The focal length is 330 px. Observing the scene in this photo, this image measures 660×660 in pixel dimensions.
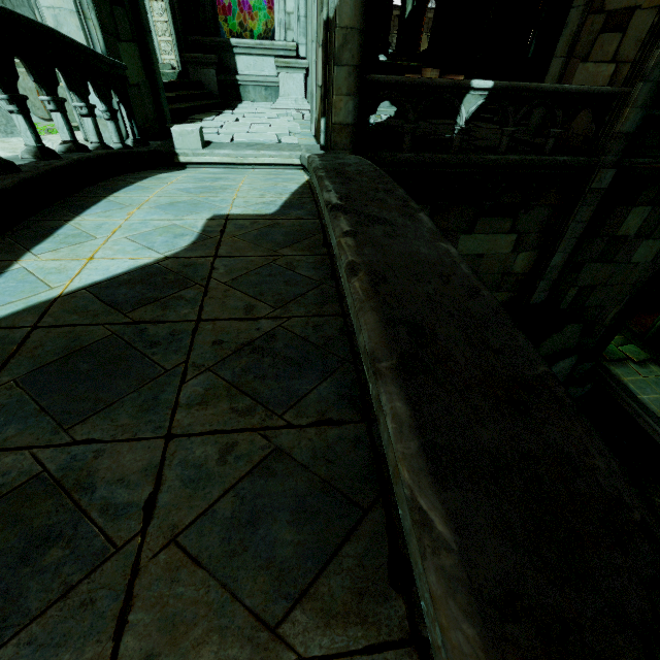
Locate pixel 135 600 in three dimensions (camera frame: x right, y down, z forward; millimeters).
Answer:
(-628, 875, 1066)

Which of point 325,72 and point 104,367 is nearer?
point 104,367

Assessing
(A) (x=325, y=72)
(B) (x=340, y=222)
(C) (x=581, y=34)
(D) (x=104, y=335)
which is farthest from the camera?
(C) (x=581, y=34)

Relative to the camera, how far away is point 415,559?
101 centimetres

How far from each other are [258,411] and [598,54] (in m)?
10.1

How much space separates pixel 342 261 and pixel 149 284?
53.3 inches

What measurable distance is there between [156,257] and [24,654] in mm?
2239

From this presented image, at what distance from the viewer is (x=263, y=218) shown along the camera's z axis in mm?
3266

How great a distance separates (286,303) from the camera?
2.19 metres

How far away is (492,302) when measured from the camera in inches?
69.3

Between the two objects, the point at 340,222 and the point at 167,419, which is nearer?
the point at 167,419

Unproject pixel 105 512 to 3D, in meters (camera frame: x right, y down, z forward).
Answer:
(-0.85, 0.69, 1.25)

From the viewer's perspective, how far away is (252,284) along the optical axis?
234cm

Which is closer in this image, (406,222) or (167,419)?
(167,419)

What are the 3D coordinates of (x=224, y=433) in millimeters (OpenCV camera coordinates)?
(-480, 470, 1497)

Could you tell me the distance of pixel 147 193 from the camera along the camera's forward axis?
3801 mm

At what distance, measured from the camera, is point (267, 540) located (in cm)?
121

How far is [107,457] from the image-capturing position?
139 cm

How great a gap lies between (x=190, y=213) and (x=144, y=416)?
2.39 meters

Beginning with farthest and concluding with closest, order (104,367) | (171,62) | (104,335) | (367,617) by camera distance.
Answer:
(171,62)
(104,335)
(104,367)
(367,617)

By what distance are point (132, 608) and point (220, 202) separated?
11.4 feet

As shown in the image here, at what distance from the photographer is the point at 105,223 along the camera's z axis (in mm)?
2998

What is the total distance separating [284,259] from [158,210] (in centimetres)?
165
